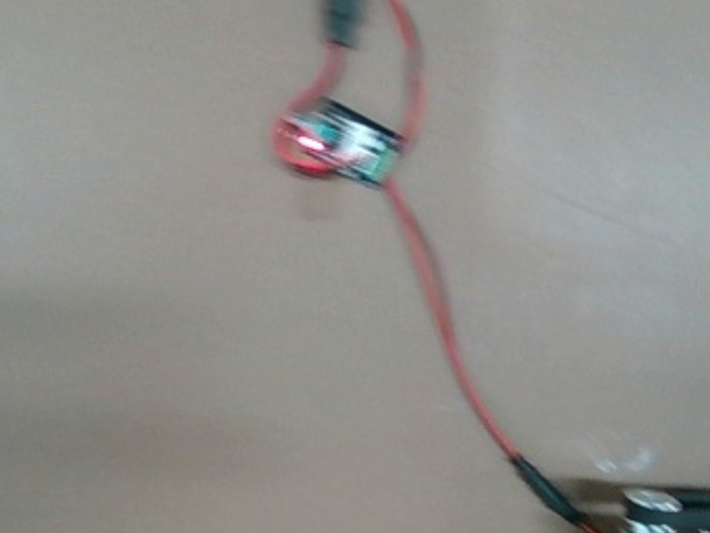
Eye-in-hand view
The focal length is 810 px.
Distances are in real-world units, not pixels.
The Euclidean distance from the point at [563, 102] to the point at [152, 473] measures 33.9 cm.
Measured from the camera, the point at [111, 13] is 48.0 cm away.
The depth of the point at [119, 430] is 49.2 cm.
